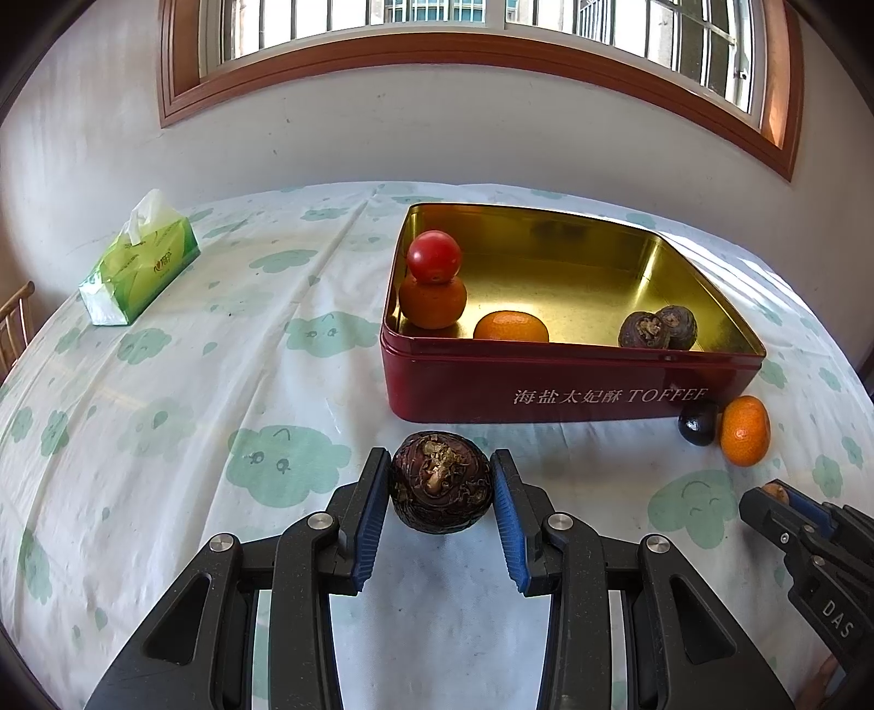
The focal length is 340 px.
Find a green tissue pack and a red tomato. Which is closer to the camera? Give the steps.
Green tissue pack: pixel (168, 247), depth ~ 24.8 cm
Red tomato: pixel (432, 255), depth ~ 17.5 cm
Compare the depths: 17.5 < 24.8
Closer to the camera: red tomato
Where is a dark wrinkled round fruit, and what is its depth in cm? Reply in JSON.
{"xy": [441, 489], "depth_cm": 10.1}
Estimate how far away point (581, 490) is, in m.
0.14
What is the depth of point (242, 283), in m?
0.25
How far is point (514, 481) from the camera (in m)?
0.10
